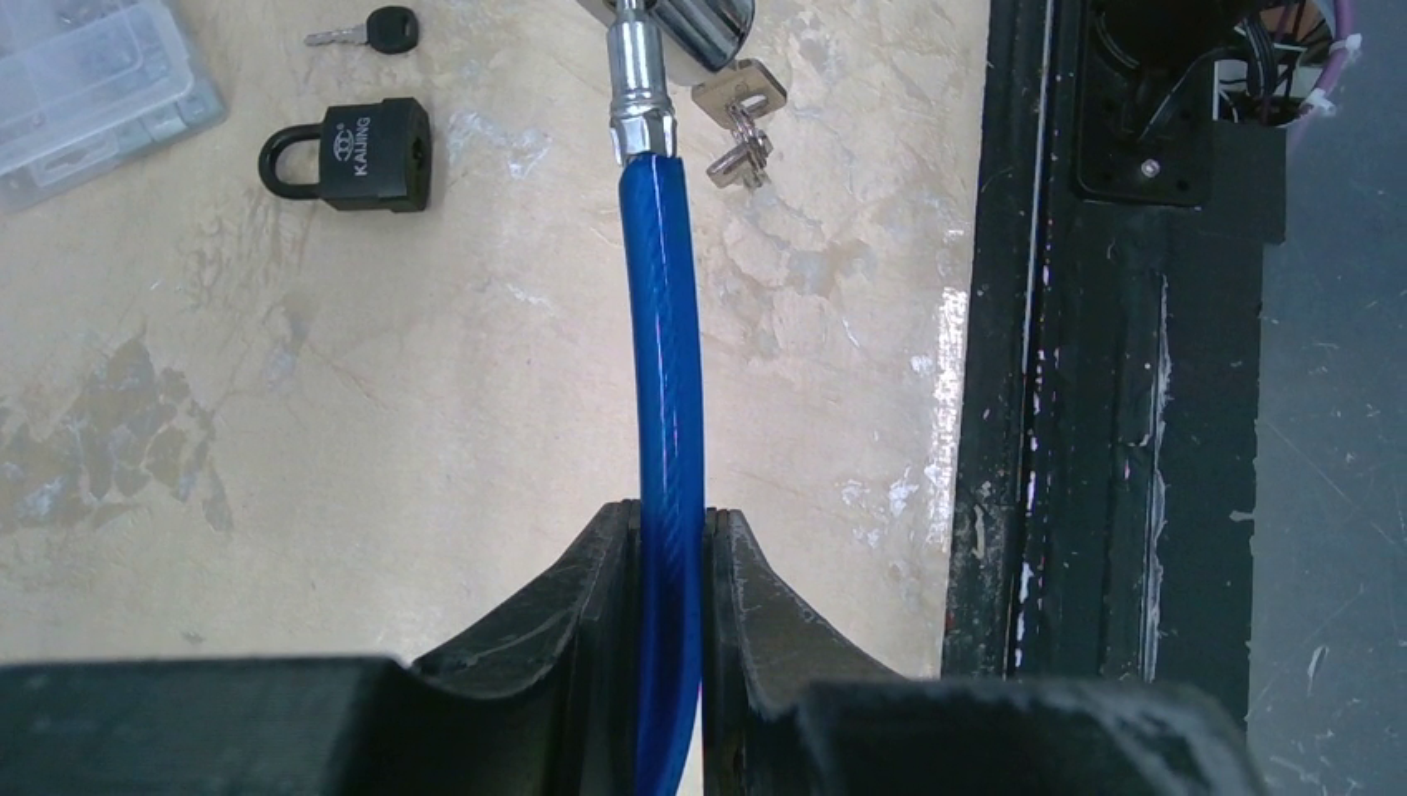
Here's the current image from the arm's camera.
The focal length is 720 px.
### Compared with the spot now at the image centre, does the black padlock slip out of the picture later or earlier when the camera turns left?
later

### Mirror this picture across its horizontal midline: is the black padlock now left or right of centre?
left

